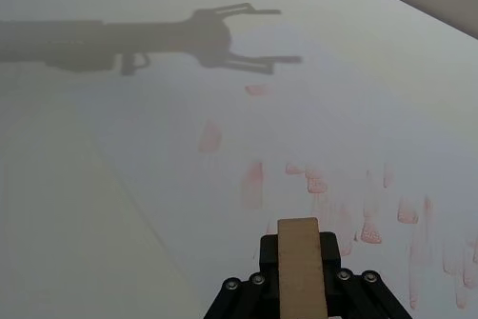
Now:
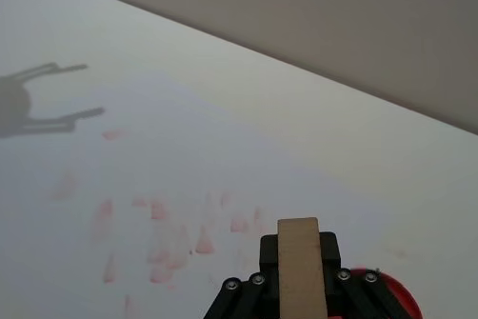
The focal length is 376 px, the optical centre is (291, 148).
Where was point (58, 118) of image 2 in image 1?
[256, 59]
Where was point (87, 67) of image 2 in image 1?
[279, 13]
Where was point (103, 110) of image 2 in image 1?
[299, 60]
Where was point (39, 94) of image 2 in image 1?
[237, 32]
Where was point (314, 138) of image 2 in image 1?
out of view
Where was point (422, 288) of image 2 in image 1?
out of view
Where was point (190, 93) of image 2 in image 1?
[388, 60]
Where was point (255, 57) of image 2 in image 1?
[455, 35]
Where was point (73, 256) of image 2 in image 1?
[278, 206]
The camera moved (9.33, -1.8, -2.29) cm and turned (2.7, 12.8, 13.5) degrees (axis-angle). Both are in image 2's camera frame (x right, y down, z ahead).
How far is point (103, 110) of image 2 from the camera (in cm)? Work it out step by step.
In image 1: (299, 60)
Lens distortion: small
Without the rotation = (299, 60) rotated by (-2.7, -12.8, -13.5) degrees = (196, 87)
Disparity in x = 196 − 103 = 93 px
Pixels from centre = 196 − 291 = -95 px
Depth = (focal length × move right − pixels from centre × move ahead) ÷ disparity = (376 × 9.33 − (-95) × (-2.29)) ÷ 93 = (3508.08 − 217.55) ÷ 93 = 3290.53 ÷ 93 = 35.4 cm
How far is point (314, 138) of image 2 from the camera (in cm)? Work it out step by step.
In image 1: out of view, so can't triangulate
Estimated depth ≈ 34.3 cm
